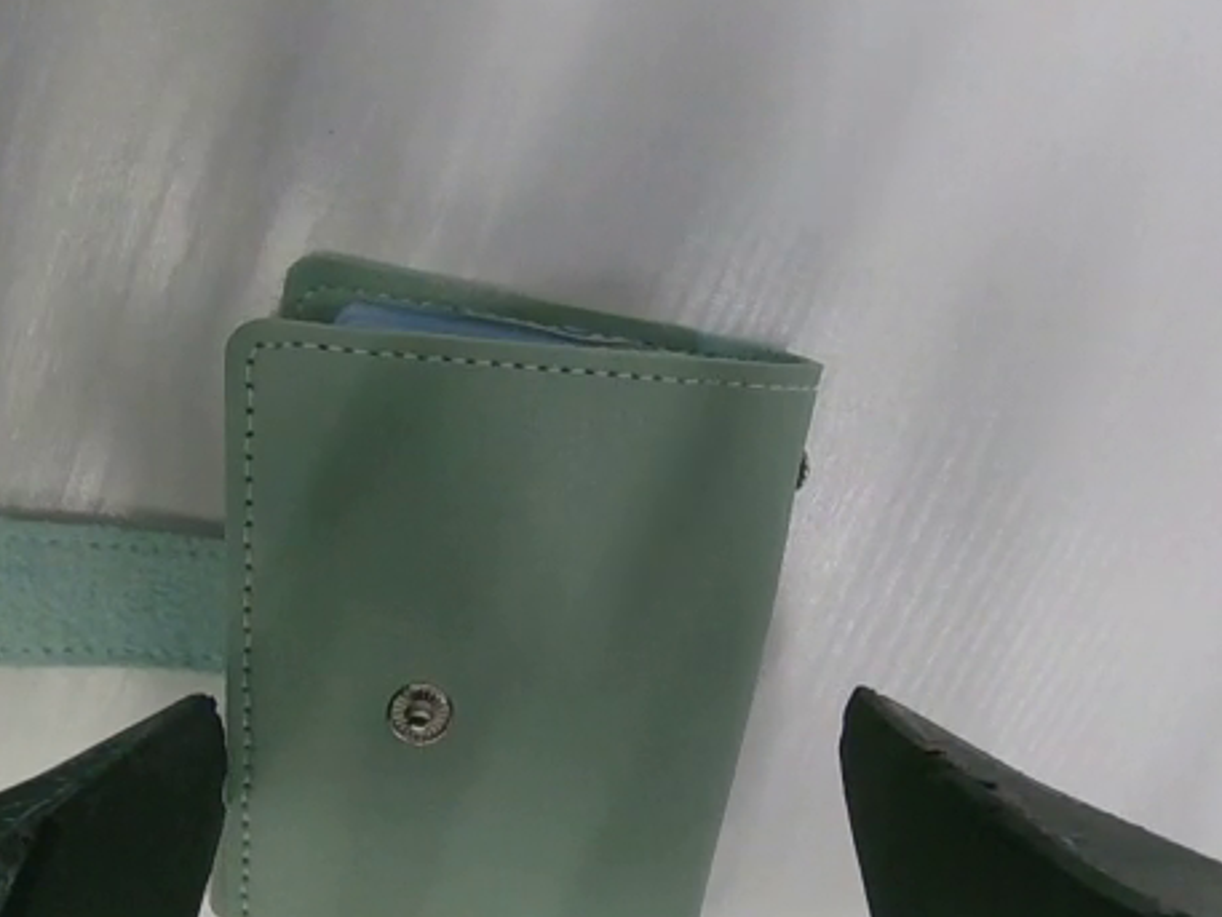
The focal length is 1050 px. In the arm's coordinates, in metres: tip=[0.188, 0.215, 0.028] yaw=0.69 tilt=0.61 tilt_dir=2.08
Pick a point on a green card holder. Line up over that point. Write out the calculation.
Green card holder: pixel (512, 648)
Where the gripper would land: (537, 717)
Offset right in the image ≈ -0.003 m
Offset up in the image ≈ 0.012 m
Image right, in the arm's axes = (cos(yaw), sin(yaw)) = (cos(0.69), sin(0.69)) = (0.771, 0.637)
Image up, in the arm's axes = (-sin(yaw), cos(yaw)) = (-0.637, 0.771)
Move = offset right * image right + offset up * image up = -0.003 * (0.771, 0.637) + 0.012 * (-0.637, 0.771) = (-0.010, 0.007) m
New position = tip + move = (0.188, 0.215) + (-0.010, 0.007) = (0.178, 0.222) m
Distance to move = sqrt((-0.010)^2 + 0.007^2) = 0.012 m
Lined up to begin with (within 0.02 m)? 0.012 < 0.02, so yes
